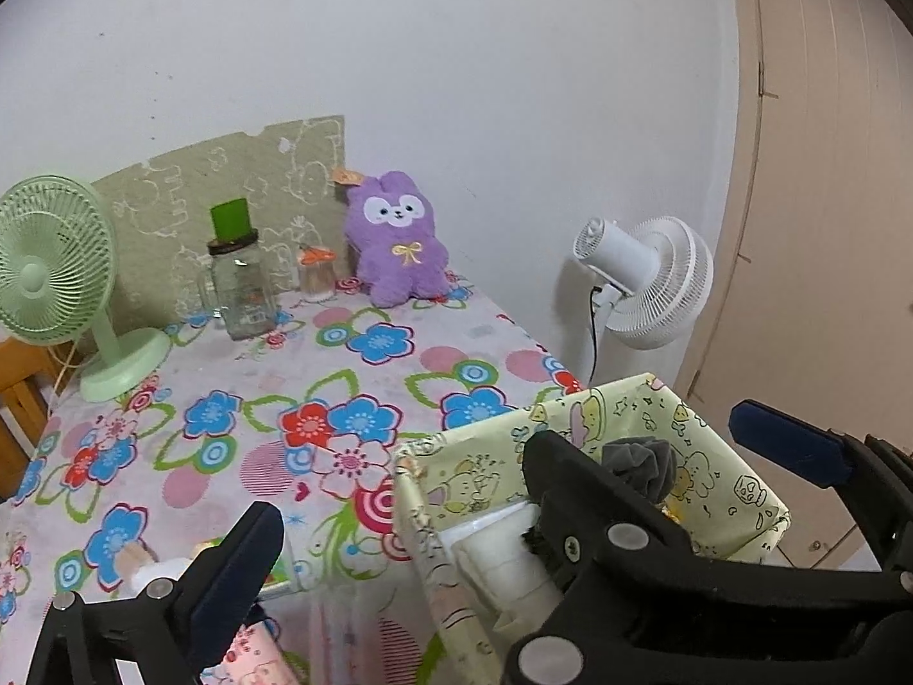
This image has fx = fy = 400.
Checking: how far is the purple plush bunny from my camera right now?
52.7 cm.

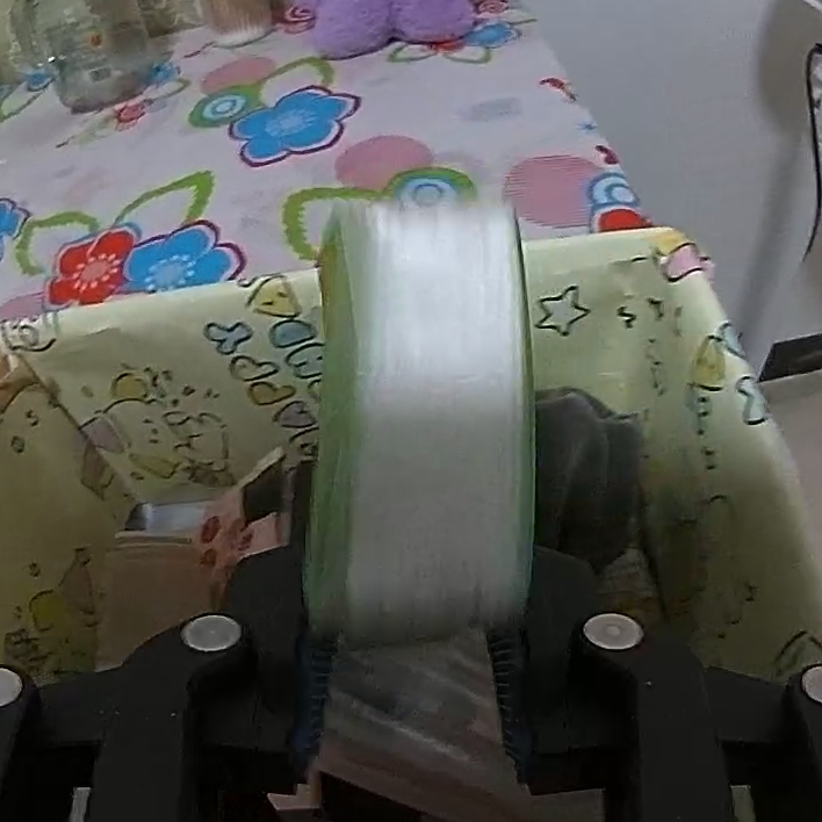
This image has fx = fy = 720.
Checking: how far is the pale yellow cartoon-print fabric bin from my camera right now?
12.9 cm.

